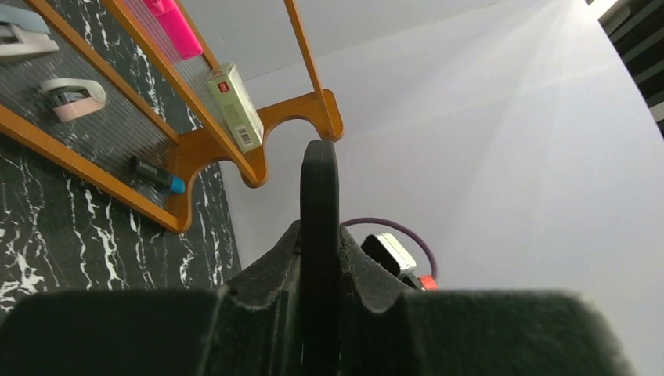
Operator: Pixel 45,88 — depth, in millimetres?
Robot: It's 338 millimetres away.
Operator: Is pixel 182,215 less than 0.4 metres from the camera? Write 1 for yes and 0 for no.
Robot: 0
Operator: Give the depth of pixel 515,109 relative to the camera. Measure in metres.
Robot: Pixel 515,109 sits about 0.778 metres away.
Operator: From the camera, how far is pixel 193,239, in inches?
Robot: The camera is 23.5 inches from pixel 193,239.
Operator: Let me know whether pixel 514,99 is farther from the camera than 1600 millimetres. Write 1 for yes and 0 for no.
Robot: 0
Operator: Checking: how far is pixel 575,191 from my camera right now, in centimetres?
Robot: 73.2 centimetres or so.
